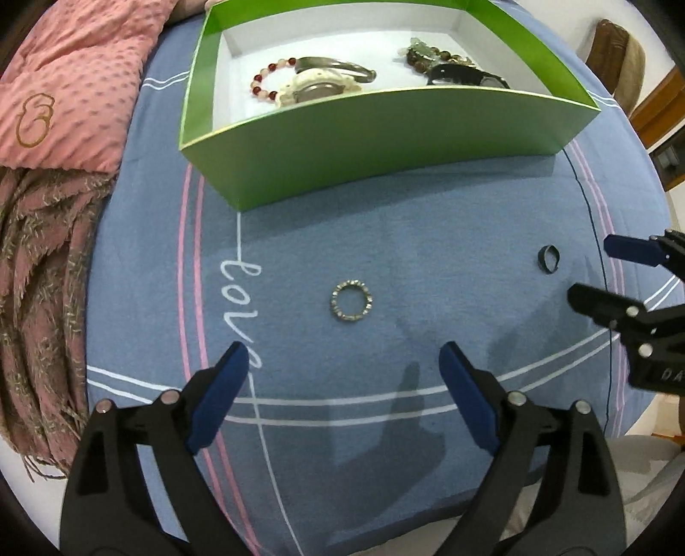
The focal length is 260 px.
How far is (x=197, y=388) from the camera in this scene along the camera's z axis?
0.073 metres

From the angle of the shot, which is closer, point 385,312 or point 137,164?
point 385,312

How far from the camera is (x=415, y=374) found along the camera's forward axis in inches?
5.17

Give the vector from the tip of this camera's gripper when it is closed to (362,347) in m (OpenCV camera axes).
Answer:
(0.011, 0.005, 0.004)

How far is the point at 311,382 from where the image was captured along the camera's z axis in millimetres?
132

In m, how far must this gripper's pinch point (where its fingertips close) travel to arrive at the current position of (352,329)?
0.010

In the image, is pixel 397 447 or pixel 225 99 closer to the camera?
pixel 397 447

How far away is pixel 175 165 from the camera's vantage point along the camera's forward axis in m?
0.160

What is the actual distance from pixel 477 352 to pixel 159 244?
214 mm

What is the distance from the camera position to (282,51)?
0.180 m

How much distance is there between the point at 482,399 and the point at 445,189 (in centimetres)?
12.6

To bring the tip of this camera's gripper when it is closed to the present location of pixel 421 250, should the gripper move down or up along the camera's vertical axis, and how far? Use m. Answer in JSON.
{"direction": "up", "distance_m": 0.048}

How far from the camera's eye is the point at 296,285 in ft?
0.466

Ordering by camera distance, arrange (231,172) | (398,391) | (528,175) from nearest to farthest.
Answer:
(231,172)
(398,391)
(528,175)

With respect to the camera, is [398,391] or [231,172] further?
[398,391]

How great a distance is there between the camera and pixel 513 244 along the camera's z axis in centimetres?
14.3

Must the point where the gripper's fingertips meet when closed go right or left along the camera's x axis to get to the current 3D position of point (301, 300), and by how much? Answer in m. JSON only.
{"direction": "left", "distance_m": 0.022}

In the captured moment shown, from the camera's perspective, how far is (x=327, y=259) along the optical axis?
0.144 meters

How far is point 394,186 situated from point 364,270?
5.6 cm

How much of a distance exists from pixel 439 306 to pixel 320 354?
7.0 cm

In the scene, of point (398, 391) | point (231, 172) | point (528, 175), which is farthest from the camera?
point (528, 175)

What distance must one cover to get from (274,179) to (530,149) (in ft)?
0.609

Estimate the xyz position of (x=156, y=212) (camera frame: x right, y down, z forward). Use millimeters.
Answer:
(-135, -44, 153)

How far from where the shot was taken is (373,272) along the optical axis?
142 millimetres

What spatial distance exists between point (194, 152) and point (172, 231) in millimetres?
87

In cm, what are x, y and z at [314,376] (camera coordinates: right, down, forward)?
(-1.4, 5.5, 13.3)

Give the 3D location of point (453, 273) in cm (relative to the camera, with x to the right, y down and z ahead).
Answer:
(6.4, 0.0, 14.1)
